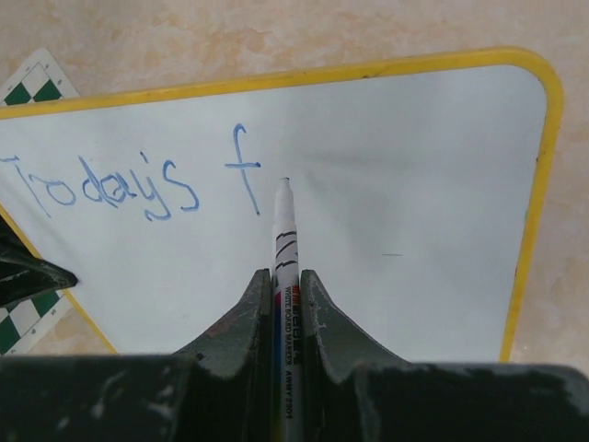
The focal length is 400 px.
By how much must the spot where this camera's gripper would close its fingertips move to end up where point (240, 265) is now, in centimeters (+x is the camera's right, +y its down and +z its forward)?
(-3.4, 0.8, 11.4)

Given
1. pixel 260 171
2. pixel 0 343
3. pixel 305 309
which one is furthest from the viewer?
pixel 0 343

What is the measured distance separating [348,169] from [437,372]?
0.556 ft

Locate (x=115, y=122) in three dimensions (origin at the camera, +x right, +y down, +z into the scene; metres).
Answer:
(-0.097, -0.053, 0.216)

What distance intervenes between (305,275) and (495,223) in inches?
4.63

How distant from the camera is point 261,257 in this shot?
253mm

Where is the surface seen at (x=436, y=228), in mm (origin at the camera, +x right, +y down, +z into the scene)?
(75, 4, 207)

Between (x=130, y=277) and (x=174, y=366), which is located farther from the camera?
(x=130, y=277)

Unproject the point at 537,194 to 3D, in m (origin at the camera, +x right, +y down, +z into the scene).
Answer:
(0.113, -0.012, 0.181)

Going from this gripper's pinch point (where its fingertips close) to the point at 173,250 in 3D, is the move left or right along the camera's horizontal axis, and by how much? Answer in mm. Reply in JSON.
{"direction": "left", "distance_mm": 80}

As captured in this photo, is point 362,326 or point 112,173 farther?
point 362,326

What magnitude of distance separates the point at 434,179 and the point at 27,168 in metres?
0.250

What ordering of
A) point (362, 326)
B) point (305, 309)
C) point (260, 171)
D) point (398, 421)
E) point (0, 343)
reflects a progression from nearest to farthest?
1. point (398, 421)
2. point (305, 309)
3. point (260, 171)
4. point (362, 326)
5. point (0, 343)

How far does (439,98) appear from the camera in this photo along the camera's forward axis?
0.542ft

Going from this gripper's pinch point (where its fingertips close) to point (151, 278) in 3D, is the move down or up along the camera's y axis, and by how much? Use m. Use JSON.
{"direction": "down", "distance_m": 0.021}

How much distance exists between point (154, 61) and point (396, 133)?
41.4 centimetres

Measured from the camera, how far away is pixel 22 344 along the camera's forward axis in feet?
1.589

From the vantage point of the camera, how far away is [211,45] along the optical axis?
472mm

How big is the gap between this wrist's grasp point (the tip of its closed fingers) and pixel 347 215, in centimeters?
7.7

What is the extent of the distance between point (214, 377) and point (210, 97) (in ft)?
0.568

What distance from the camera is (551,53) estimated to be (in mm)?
355

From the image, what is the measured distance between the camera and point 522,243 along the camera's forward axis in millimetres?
199

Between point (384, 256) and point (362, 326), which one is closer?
point (384, 256)

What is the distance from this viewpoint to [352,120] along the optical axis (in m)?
0.181

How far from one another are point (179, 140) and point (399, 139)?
4.50 inches

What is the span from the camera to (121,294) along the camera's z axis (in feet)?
1.057

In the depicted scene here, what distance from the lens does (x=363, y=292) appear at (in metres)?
0.250
